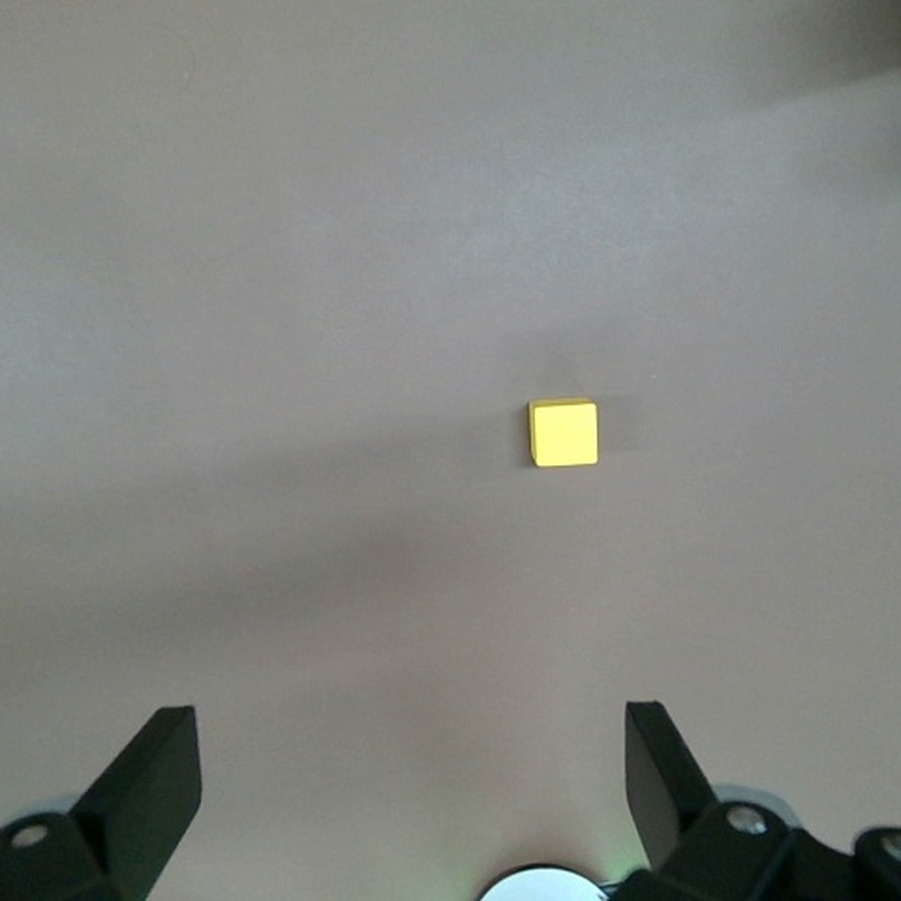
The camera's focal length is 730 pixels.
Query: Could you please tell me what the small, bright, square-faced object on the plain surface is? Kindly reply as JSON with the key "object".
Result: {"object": "cube-shaped block"}
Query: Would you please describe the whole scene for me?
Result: The photo looks onto a plain greyish surface with soft shadows and a small yellow cube resting on it. Two black gripper fingers reach in from the bottom corners, and part of a round, pale object with a dark rim shows between them at the bottom edge.
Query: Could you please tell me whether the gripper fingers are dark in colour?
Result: Yes, they are black.
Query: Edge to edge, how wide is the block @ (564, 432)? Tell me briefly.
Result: 5.6cm, roughly.
